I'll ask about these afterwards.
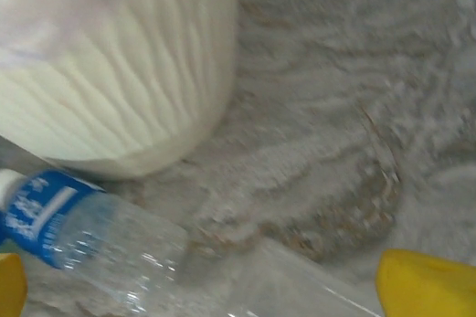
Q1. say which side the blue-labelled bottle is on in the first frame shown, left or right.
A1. left

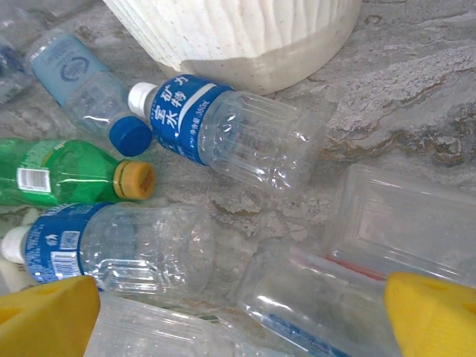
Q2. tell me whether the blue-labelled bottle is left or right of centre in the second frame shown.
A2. left

